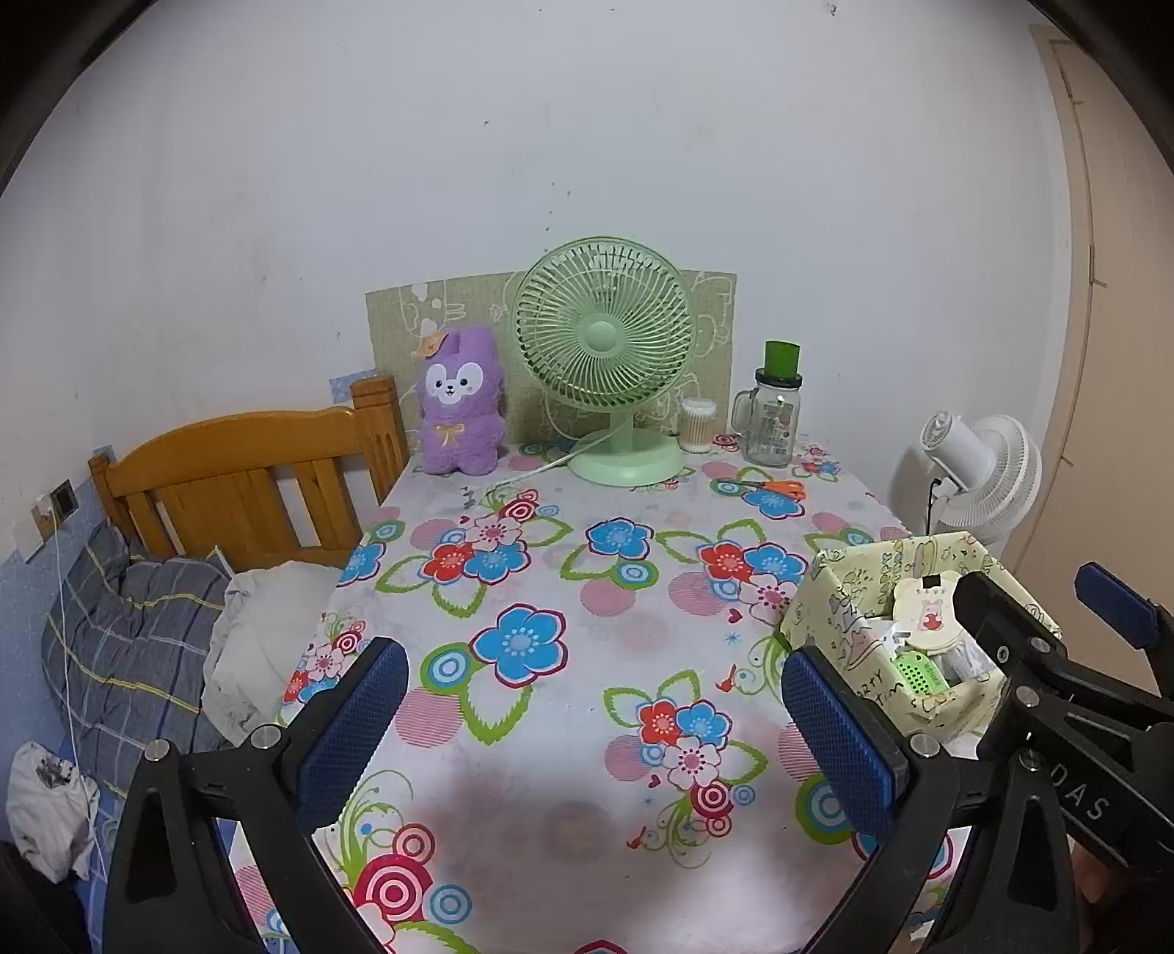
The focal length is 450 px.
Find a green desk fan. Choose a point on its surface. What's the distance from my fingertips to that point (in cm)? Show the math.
Where the fingertips would meet: pixel (591, 630), depth ≈ 13.1 cm
Green desk fan: pixel (605, 329), depth ≈ 46.6 cm
Ahead = object depth − fingertip depth = 46.6 − 13.1 = 33.5 cm
Right of the fingertips ≈ 1.5 cm
Down from the fingertips ≈ -23.5 cm
Straight-line distance = √(ahead² + right² + down²) = √(33.5² + 1.5² + (-23.5)²) = 40.9 cm
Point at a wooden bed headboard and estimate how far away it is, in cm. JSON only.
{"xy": [210, 472], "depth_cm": 67.1}
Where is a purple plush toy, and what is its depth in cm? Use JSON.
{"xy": [462, 428], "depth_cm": 62.8}
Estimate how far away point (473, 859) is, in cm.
21.6
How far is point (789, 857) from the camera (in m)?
0.203
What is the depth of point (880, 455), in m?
0.829
